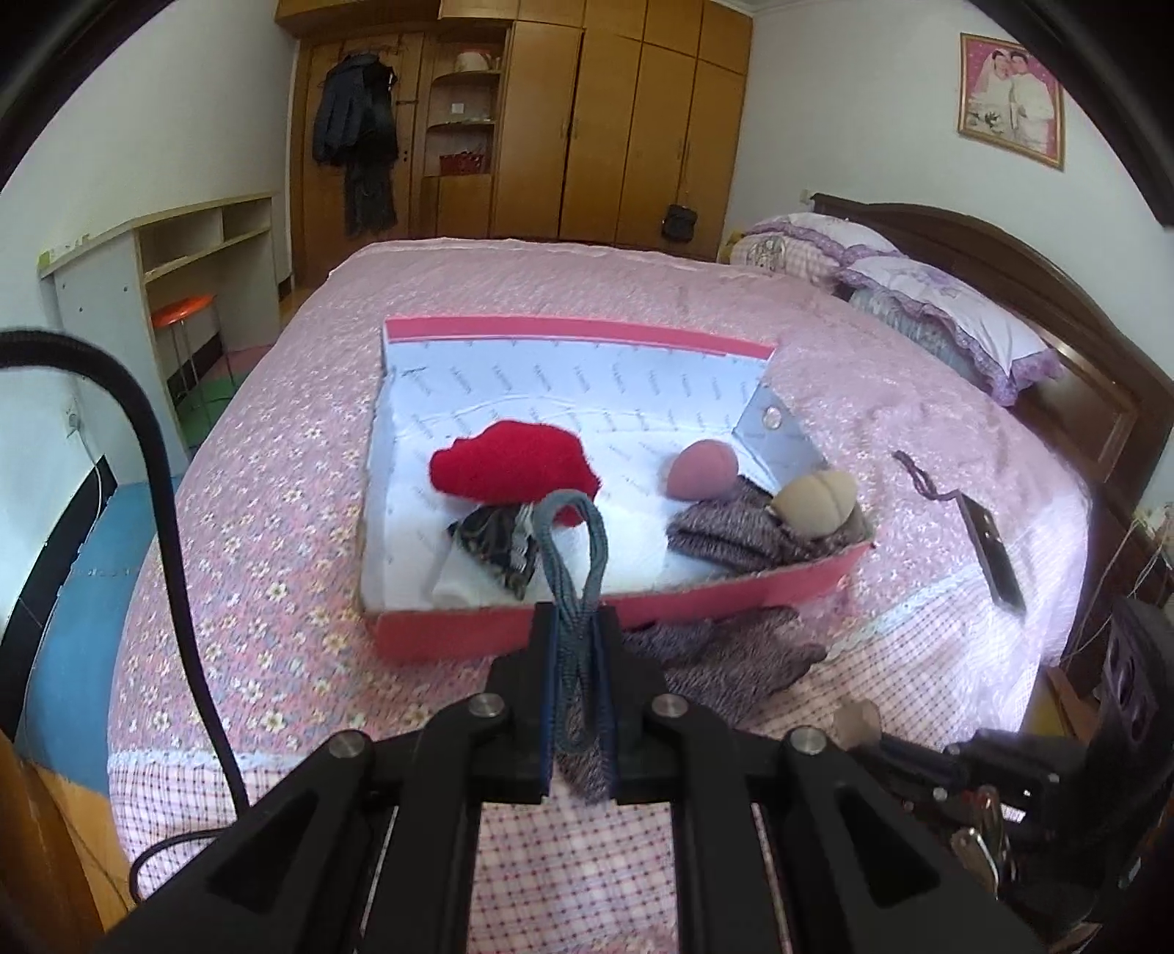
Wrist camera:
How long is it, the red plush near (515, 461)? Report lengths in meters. ~0.072m
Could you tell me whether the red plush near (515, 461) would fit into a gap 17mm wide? no
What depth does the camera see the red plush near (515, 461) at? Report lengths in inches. ~7.9in
